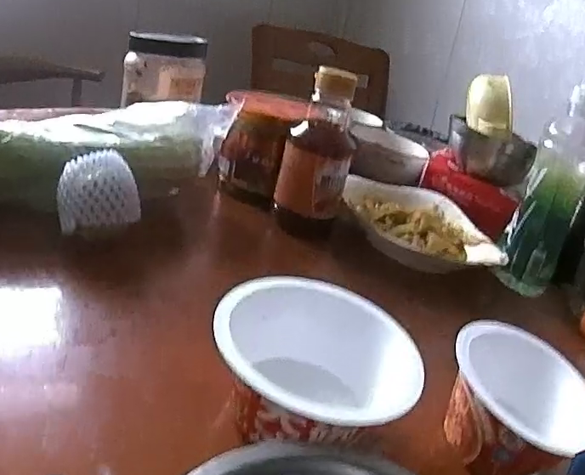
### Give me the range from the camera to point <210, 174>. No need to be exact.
Approximately 22 in.

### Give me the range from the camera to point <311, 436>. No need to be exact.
Approximately 9 in.

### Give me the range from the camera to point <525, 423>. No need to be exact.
Approximately 13 in.

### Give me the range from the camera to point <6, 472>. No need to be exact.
Approximately 8 in.

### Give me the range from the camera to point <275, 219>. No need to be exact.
Approximately 20 in.

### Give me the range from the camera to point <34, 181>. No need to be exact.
Approximately 15 in.

